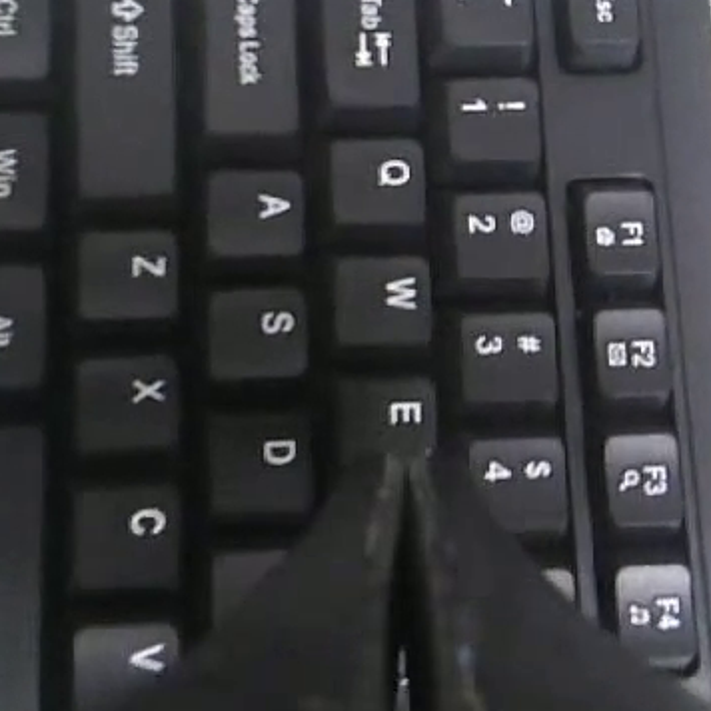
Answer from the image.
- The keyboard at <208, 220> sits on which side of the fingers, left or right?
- left
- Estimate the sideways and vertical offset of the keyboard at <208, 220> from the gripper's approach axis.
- left: 2.9cm and up: 3.3cm
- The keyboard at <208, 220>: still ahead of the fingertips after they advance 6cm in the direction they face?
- no
